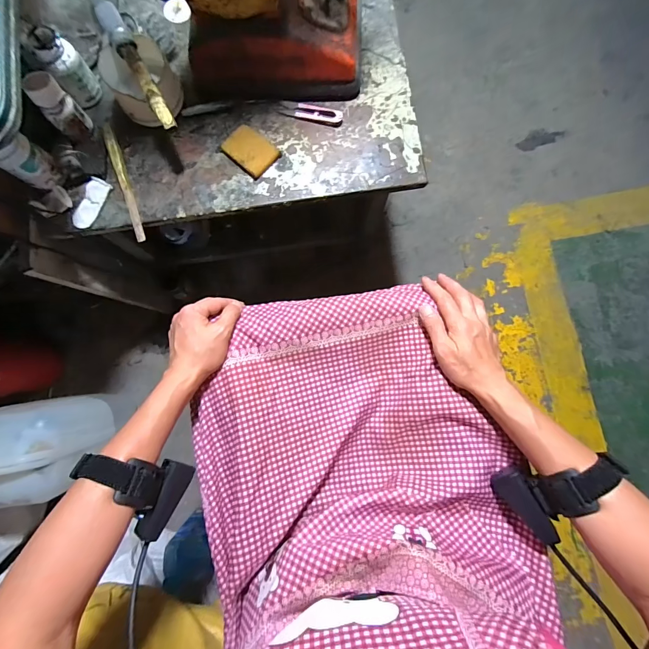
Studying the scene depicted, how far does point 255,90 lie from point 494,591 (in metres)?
0.65

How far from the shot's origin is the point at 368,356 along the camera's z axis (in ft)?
1.38

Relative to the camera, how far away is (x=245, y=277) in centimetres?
87.9

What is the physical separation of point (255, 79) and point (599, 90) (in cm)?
99.0

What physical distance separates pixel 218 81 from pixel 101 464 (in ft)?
1.62

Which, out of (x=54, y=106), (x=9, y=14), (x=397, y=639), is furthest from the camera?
(x=54, y=106)

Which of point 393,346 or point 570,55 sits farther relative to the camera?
point 570,55

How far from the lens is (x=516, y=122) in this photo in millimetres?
919

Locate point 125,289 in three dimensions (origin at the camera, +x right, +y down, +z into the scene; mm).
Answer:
(-409, -71, 680)

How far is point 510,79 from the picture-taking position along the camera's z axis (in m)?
0.93

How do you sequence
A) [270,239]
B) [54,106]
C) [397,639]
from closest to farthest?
[397,639] → [54,106] → [270,239]

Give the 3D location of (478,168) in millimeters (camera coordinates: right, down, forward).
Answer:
(406, -414, 900)

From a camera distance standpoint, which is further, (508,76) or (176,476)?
(508,76)

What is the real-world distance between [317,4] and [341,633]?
634 millimetres

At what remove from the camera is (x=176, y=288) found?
0.76 m

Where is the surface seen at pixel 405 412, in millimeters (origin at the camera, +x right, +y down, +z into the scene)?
(97, 106, 413)

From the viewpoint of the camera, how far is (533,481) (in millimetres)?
350

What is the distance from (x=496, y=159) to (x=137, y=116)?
0.85 m

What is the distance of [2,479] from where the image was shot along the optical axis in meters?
0.51

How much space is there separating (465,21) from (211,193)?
95.7cm

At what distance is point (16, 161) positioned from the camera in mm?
401

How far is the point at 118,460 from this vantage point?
0.29 m

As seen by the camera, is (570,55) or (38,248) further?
(570,55)
